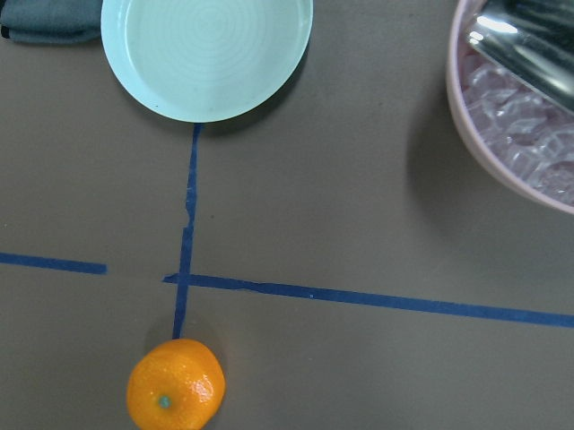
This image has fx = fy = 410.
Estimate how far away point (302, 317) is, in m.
0.352
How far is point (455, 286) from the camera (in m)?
0.339
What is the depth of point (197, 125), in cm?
36.8
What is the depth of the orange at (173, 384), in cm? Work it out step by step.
True size ≈ 7.4 cm
Opposite edges: (128, 384), (224, 384)
Size in pixels = 224 - 128 = 96 px
Distance from the camera = focal length · true size / size in pixels = 410 · 7.4 / 96 = 31.6 cm
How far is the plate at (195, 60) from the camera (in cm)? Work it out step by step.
True size ≈ 16.7 cm
Opposite edges: (108, 61), (299, 61)
Size in pixels = 299 - 108 = 191 px
Distance from the camera = focal length · true size / size in pixels = 410 · 16.7 / 191 = 35.8 cm
